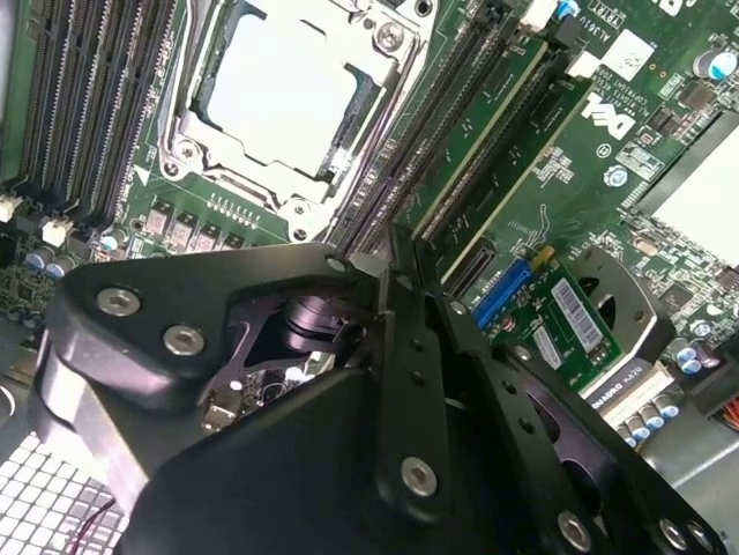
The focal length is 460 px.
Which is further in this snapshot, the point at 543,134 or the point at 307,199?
the point at 307,199

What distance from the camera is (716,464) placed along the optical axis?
205 millimetres

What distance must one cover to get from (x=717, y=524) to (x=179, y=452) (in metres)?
0.239

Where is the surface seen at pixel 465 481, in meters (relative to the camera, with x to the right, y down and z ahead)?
(0.016, 0.034, 0.075)

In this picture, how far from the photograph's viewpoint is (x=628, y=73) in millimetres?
153

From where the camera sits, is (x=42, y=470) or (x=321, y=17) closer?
(x=321, y=17)

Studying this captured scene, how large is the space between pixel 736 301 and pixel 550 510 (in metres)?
0.186

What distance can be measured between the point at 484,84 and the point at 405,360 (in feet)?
0.358

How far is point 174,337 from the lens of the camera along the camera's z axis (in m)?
0.072

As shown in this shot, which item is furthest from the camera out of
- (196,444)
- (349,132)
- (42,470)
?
(42,470)

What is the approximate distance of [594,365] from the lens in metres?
0.133

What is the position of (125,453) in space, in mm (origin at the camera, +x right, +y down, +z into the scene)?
(-33, 25, 62)

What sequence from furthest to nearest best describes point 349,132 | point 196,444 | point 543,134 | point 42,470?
point 42,470, point 349,132, point 543,134, point 196,444

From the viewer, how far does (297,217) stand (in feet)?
0.605

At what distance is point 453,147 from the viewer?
6.41 inches

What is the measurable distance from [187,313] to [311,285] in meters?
0.034

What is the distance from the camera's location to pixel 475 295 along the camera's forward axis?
0.660 ft

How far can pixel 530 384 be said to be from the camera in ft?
0.367

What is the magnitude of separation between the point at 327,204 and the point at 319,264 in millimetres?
73

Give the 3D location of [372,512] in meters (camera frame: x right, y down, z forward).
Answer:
(0.001, 0.032, 0.061)

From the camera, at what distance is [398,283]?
0.125 m

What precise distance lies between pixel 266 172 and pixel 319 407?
0.116 m
